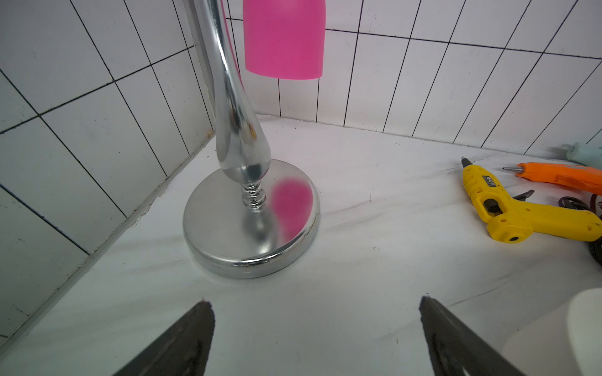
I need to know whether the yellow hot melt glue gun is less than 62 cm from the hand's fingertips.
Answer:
yes
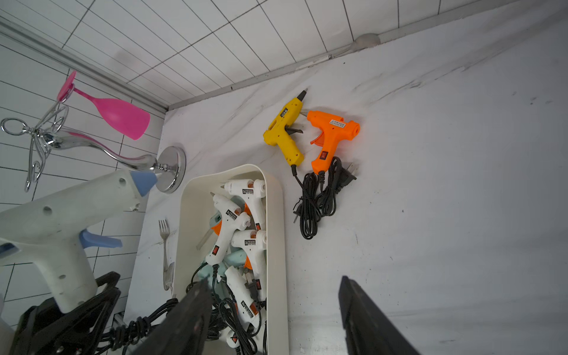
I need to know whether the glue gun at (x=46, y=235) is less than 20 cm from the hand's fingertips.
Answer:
no
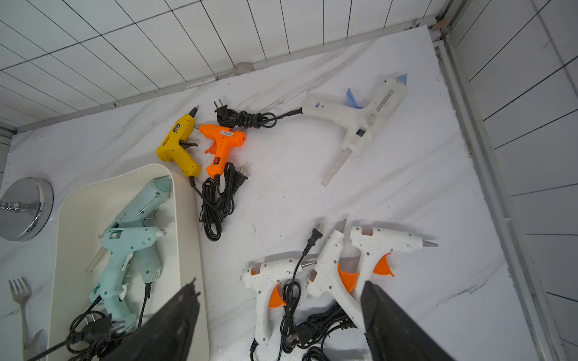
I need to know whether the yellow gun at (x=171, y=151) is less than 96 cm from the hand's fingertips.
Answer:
yes
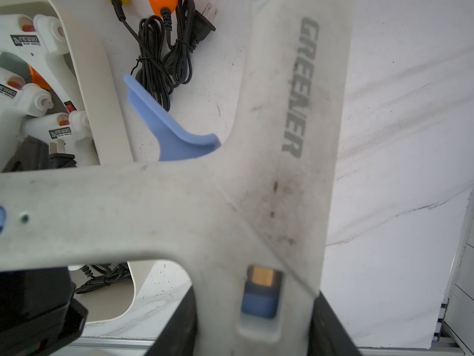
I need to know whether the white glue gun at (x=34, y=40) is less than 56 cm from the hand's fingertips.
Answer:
yes
